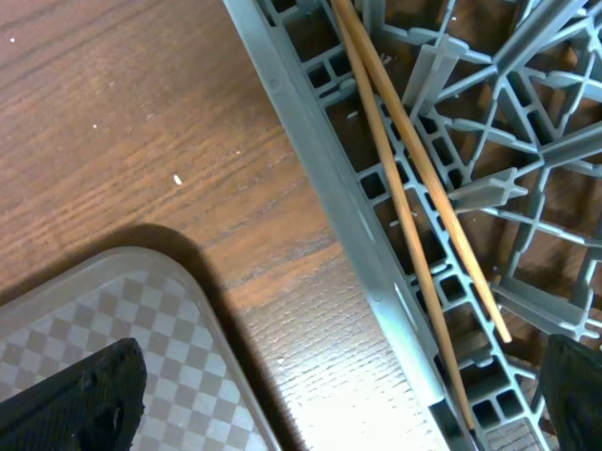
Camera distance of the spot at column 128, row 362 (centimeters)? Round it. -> 9 centimeters.
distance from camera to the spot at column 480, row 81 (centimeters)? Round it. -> 22 centimeters.
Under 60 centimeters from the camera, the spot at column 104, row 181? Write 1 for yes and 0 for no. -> 1
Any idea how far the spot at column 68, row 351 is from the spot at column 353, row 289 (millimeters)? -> 181 millimeters.
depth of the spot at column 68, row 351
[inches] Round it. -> 10 inches.
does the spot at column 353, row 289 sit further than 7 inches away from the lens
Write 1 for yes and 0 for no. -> 1
